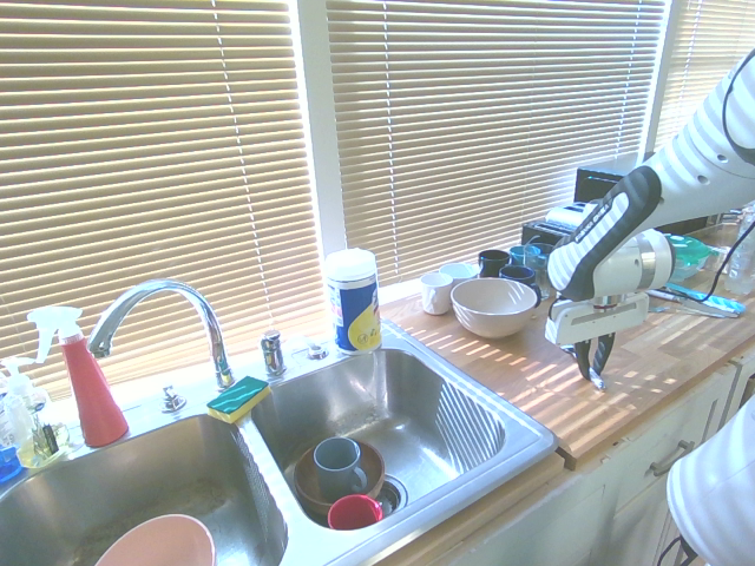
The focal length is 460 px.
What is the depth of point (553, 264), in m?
0.699
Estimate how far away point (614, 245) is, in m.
0.594
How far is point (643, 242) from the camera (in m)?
0.672
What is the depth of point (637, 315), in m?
0.853
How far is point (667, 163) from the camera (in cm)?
51.6
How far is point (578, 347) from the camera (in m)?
0.863
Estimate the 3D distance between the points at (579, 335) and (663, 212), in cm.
35.1
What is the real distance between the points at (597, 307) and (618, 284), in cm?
14.7
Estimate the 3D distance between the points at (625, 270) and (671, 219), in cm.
14.1
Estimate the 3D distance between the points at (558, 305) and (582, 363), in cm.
14.6
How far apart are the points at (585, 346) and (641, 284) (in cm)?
20.9
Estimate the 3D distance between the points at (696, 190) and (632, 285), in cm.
21.3
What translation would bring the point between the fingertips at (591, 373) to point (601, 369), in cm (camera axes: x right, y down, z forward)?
1.7, -0.7, -0.3
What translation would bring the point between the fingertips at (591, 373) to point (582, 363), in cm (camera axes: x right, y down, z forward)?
-3.0, -2.3, -2.7
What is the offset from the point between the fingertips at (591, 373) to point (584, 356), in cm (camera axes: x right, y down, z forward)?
-3.0, -3.8, -3.7
